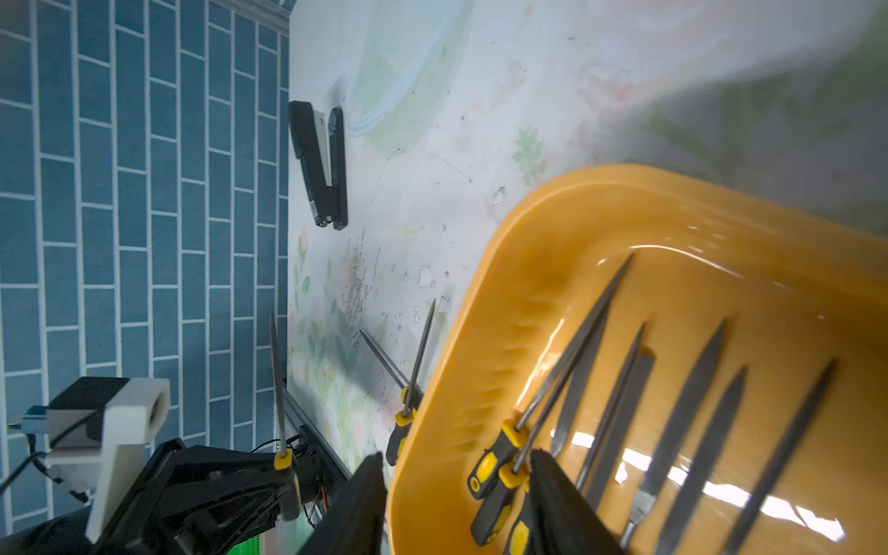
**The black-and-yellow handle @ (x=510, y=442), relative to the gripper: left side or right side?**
right

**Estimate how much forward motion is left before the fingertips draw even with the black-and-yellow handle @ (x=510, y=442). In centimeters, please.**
6.8

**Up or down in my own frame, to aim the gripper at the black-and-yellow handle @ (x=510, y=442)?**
down

